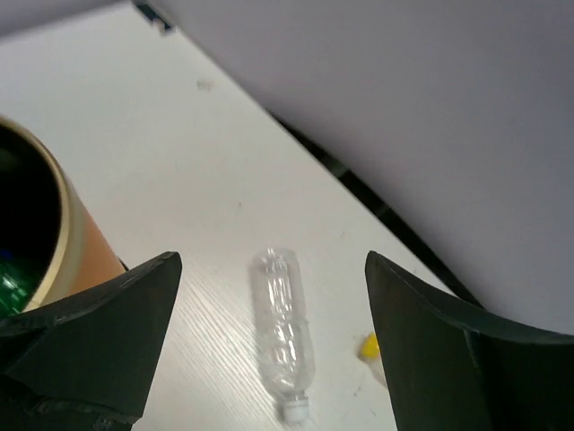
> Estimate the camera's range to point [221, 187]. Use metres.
approximately 0.567 m
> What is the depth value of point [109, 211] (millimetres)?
approximately 511 mm
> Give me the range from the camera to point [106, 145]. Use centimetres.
approximately 55.9 cm
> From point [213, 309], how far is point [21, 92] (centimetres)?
approximately 48.0 cm
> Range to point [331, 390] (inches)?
approximately 18.2 in
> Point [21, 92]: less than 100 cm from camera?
yes
